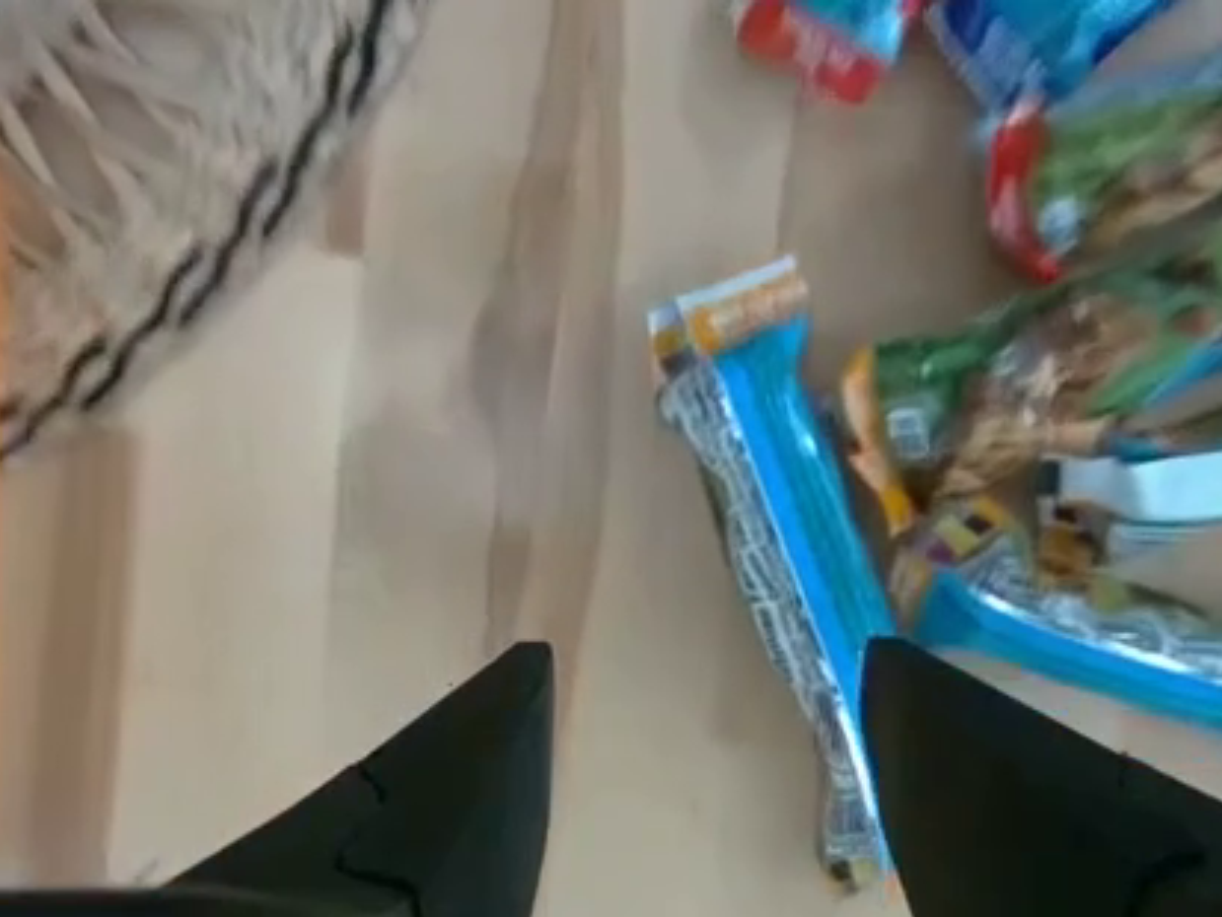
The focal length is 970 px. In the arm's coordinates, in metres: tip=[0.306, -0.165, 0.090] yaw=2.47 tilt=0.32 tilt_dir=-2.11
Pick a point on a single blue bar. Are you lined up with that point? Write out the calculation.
Single blue bar: at (776, 563)
Going straight down, the gripper lands at: (706, 593)
Offset right in the image ≈ 0.013 m
Offset up in the image ≈ 0.008 m
Image right, in the arm's axes = (cos(yaw), sin(yaw)) = (cos(2.47), sin(2.47)) = (-0.783, 0.622)
Image up, in the arm's axes = (-sin(yaw), cos(yaw)) = (-0.622, -0.783)
Move = offset right × image right + offset up × image up = 0.013 × (-0.783, 0.622) + 0.008 × (-0.622, -0.783) = (-0.015, 0.002) m
Target = tip + move = (0.306, -0.165) + (-0.015, 0.002) = (0.291, -0.163) m
Length of the move = √((-0.015)² + 0.002²) = 0.015 m
Lined up (within 0.02 m)? 0.015 < 0.02, so yes
